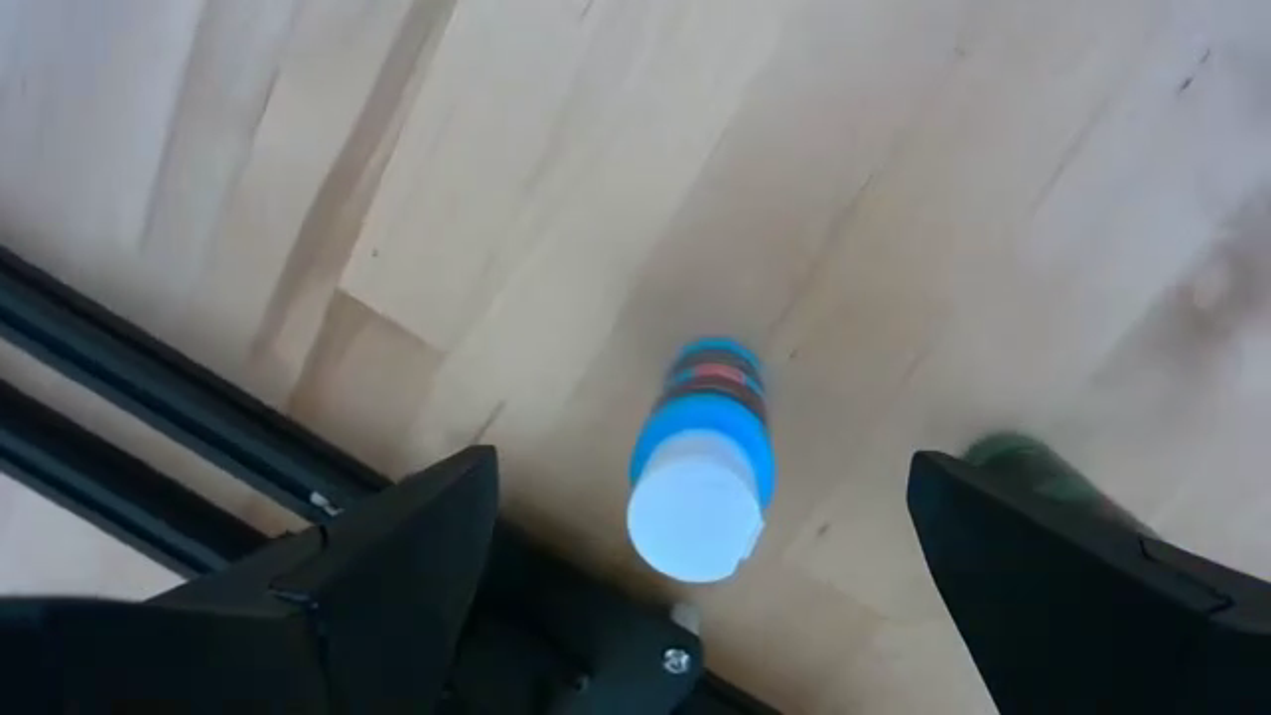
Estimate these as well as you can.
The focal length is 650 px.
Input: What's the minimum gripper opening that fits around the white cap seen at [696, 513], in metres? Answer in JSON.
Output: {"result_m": 0.03}
